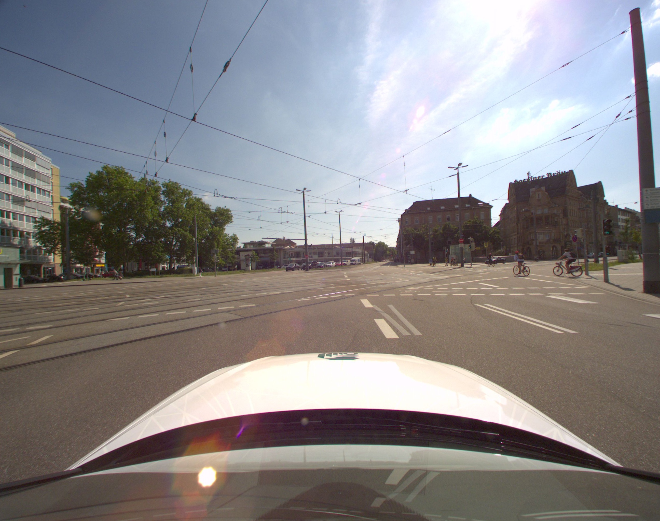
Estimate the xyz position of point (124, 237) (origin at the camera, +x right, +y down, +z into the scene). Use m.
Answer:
(-36.44, -3.64, 42.76)

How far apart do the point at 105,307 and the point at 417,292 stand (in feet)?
41.2

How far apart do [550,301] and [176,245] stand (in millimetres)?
55953

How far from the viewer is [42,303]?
12111 mm

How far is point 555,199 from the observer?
252 ft

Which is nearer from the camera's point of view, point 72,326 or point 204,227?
point 72,326

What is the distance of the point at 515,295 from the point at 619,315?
10.5 ft

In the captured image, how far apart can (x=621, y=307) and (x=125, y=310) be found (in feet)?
51.1

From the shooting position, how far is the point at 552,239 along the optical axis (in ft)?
216

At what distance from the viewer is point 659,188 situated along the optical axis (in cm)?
888

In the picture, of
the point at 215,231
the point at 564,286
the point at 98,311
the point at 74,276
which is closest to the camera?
the point at 98,311

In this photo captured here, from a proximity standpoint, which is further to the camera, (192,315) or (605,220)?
(605,220)

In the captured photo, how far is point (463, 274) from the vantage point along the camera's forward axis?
19709 millimetres

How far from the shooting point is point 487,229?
71501mm

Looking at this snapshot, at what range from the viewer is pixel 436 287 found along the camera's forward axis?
12416 mm

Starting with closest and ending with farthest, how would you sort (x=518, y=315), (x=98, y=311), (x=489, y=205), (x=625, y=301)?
1. (x=518, y=315)
2. (x=625, y=301)
3. (x=98, y=311)
4. (x=489, y=205)

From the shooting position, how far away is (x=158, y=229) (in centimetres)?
4658

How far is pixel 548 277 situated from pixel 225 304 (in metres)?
19.3

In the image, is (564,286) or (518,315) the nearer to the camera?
(518,315)

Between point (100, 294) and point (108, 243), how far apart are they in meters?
39.7

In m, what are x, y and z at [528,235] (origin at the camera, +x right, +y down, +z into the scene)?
(57.70, -6.88, 73.37)

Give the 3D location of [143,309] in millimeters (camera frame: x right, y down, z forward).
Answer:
(-6803, 1771, 8805)

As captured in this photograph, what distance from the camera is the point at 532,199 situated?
7284 centimetres
